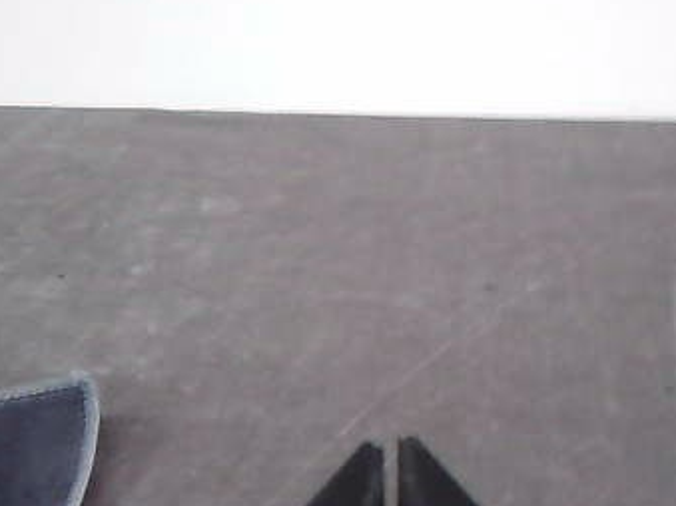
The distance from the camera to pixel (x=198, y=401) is 38 cm.
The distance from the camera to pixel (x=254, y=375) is 40 cm.
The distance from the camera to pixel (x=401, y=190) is 59 cm.
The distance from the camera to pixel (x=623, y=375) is 39 cm.
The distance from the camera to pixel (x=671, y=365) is 40 cm.
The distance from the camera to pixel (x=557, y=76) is 70 cm.
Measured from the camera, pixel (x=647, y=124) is 70 cm away.
